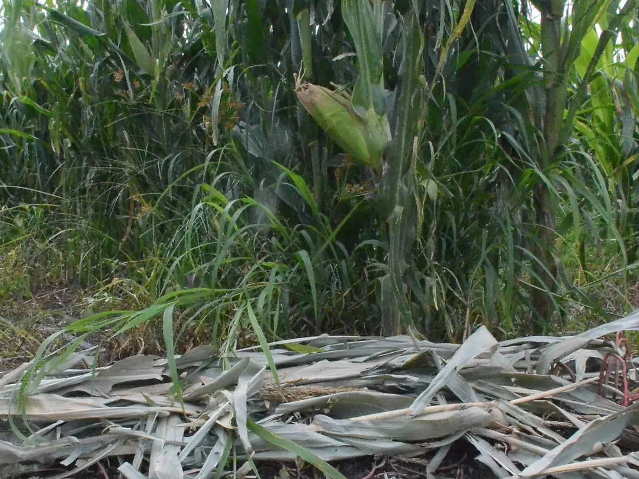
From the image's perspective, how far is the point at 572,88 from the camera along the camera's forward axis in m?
2.16

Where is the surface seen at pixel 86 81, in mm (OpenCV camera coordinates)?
(-870, -590, 3028)

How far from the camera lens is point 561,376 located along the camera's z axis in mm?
1776

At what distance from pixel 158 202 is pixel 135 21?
0.71 m

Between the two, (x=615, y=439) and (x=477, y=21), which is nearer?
(x=615, y=439)

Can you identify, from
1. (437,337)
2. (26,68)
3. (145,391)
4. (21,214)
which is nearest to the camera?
(145,391)

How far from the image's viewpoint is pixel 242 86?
249 centimetres

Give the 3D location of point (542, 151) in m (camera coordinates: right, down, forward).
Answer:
(0.55, -0.22, 2.04)

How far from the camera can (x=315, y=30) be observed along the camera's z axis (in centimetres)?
203

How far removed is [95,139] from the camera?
3.13 metres

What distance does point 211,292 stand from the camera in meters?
1.78

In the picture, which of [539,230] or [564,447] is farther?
[539,230]

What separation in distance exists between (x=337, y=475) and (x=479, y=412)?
32 cm

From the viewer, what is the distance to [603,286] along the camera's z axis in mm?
2466

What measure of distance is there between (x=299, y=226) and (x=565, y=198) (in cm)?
93

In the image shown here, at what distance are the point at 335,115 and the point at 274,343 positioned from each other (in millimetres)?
499

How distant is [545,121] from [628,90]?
109 centimetres

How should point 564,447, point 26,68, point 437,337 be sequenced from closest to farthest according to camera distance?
point 564,447, point 437,337, point 26,68

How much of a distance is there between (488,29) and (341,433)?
1.16 metres

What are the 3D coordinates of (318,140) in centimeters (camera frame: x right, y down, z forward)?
(0, -25, 204)

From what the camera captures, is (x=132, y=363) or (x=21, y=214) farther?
(x=21, y=214)

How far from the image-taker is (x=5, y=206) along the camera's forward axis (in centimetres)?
322

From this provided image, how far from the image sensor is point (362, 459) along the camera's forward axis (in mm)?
1494
